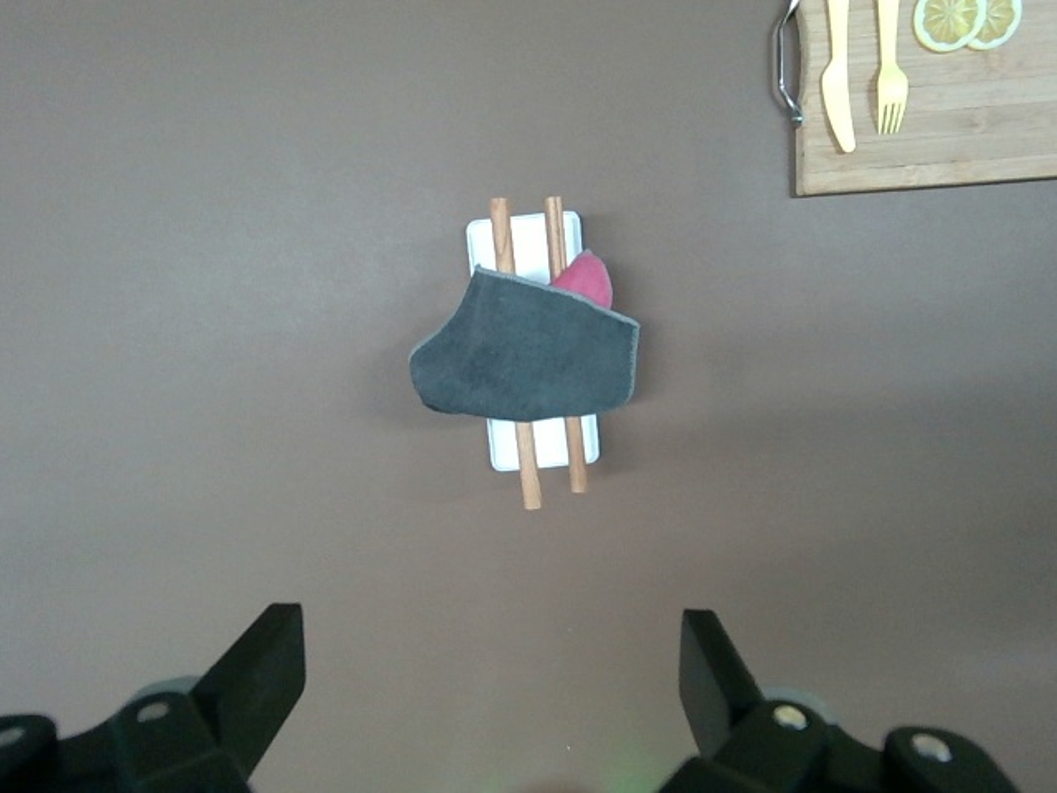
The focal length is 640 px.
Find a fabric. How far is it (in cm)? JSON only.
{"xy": [526, 351], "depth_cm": 48.5}
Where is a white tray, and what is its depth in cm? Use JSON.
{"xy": [526, 227], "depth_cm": 59.0}
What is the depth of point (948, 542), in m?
0.652
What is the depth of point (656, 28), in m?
0.572
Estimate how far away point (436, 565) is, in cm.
65.3
